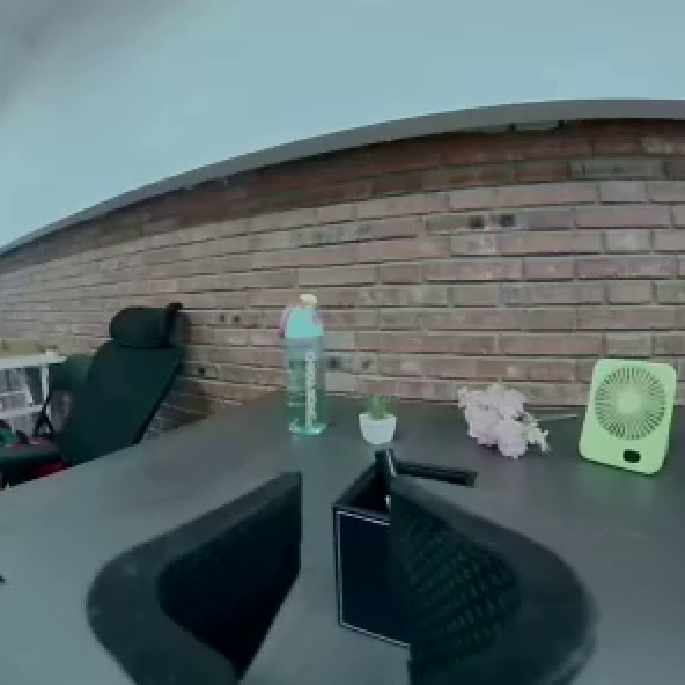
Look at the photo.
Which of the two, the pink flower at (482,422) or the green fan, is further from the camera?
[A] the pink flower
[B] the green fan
A
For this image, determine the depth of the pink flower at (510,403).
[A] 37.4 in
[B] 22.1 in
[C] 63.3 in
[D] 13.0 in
B
